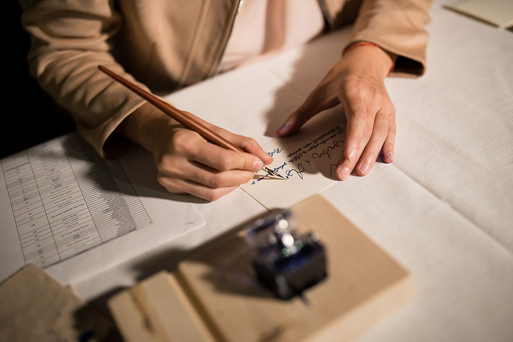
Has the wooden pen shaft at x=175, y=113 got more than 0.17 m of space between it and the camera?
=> Yes
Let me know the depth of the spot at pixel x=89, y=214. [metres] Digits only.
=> 0.426
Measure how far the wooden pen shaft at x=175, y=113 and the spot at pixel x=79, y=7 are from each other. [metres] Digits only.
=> 0.166
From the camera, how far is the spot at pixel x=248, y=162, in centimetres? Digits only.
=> 40.8
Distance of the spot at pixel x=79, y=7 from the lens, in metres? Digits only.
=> 0.485
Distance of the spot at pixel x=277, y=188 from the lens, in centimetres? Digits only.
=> 42.5
